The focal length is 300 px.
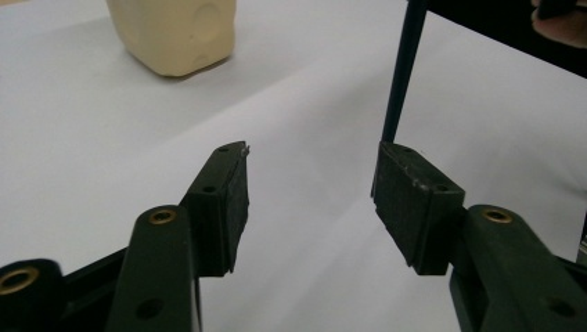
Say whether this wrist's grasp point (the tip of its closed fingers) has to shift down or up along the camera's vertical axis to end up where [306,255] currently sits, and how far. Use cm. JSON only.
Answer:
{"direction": "down", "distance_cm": 4.5}

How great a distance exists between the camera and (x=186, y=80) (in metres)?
0.258

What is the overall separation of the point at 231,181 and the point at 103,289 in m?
0.039

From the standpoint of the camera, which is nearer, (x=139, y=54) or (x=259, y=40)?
(x=139, y=54)

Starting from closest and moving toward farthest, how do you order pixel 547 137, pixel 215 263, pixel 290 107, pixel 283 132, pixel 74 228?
1. pixel 215 263
2. pixel 74 228
3. pixel 283 132
4. pixel 290 107
5. pixel 547 137

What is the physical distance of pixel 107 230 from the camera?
0.547 ft

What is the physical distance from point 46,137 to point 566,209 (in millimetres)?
385

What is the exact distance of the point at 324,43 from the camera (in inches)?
13.16

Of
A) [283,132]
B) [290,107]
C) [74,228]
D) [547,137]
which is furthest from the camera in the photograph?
[547,137]

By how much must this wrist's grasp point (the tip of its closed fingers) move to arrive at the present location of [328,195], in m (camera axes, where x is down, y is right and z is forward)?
(0.013, 0.014, 0.093)

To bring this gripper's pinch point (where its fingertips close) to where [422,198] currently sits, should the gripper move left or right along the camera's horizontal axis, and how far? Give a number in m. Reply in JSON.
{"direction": "right", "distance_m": 0.025}

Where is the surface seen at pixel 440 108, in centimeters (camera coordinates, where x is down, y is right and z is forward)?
(-5.7, 14.4, 29.3)

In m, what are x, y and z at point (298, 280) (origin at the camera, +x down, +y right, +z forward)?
(0.063, 0.003, 0.167)

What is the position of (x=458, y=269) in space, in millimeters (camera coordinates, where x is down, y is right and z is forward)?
(26, 42, 76)

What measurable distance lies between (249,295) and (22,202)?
0.458ft

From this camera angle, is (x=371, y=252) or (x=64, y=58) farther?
(x=64, y=58)

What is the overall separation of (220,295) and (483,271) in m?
0.129

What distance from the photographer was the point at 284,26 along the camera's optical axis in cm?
34.3

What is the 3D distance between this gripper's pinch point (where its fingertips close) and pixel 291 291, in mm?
78

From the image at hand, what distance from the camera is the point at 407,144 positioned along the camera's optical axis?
9.92 inches

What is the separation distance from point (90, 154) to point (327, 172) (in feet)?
0.526

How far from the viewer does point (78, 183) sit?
0.597 feet

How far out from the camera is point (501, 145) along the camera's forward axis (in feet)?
0.891

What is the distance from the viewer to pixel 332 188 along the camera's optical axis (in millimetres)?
210

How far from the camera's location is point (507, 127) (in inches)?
11.43

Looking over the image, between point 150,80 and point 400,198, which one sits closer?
point 400,198

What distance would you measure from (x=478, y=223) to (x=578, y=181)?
10.86 inches
